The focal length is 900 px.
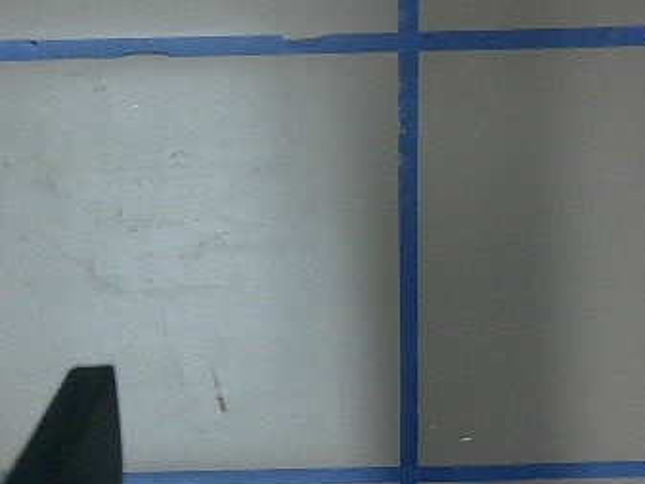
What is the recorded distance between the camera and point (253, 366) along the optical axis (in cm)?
49.2

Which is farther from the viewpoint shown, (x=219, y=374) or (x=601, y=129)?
(x=219, y=374)

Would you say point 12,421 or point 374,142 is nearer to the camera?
point 374,142

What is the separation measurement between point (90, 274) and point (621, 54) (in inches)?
11.70

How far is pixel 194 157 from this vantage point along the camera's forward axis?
0.461 m

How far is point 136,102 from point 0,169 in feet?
0.262

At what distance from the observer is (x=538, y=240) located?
1.549 feet

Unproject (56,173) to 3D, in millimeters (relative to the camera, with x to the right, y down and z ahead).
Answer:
(-138, -36, 463)

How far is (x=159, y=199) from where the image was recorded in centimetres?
46.7

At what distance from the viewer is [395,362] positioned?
49.1 centimetres

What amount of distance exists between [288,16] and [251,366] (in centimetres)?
18.8

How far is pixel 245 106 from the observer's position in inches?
17.86

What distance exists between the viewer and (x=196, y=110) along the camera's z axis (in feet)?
1.491

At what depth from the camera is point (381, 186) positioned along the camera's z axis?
465mm

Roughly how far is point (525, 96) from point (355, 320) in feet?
0.485

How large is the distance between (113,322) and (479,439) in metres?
0.209

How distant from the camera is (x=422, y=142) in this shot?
1.504 ft

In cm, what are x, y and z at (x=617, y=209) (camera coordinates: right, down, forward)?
(15.4, -1.7, 46.8)

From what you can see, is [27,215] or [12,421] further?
[12,421]

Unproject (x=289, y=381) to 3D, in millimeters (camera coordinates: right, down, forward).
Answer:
(-18, 75, 494)

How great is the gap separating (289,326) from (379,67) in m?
0.146
